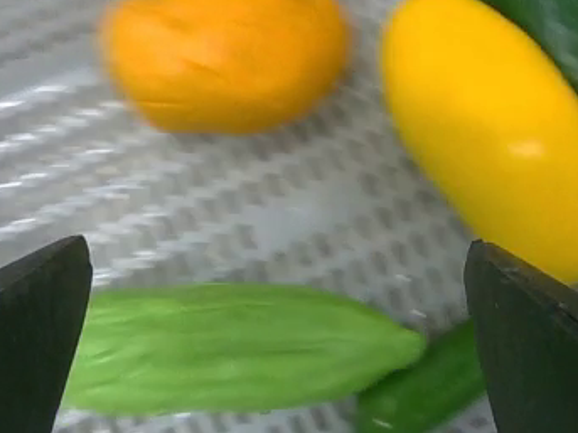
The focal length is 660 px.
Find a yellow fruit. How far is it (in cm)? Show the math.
Location: (484, 112)
Edges: (437, 184), (565, 80)
Apparent size = √((565 - 437)² + (184 - 80)²) = 165 px
Actual size ≈ 6.0 cm
Depth = focal length · actual size / apparent size = 660 · 6.0 / 165 = 24.0 cm
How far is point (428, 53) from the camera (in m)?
0.248
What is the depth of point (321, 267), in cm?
27.8
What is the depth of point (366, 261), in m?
0.280
